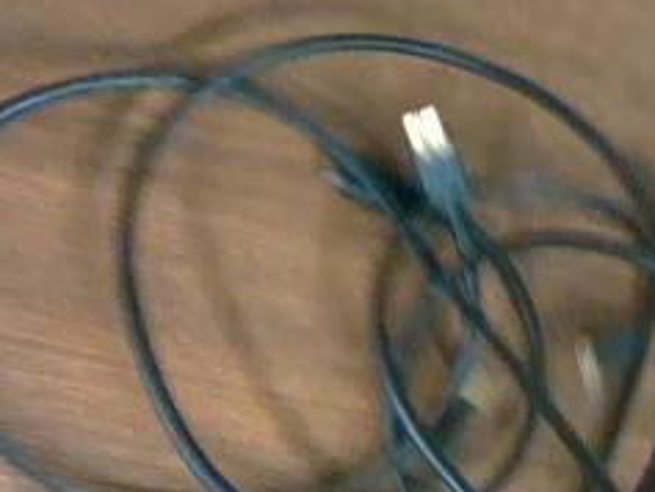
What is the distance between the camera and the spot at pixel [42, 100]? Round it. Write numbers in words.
Thirty-two centimetres.

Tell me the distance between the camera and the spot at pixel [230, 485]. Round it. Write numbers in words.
Thirty-one centimetres.

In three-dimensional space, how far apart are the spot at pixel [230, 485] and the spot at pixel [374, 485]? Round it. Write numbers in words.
Five centimetres.

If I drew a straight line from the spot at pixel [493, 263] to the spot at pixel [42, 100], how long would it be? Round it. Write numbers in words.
Sixteen centimetres.

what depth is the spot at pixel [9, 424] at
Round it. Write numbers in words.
Thirty-one centimetres.

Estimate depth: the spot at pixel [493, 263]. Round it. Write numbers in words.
Thirty-three centimetres.

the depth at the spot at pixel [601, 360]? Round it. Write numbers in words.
Thirty-three centimetres.

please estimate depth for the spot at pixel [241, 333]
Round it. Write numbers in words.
Thirty-two centimetres.

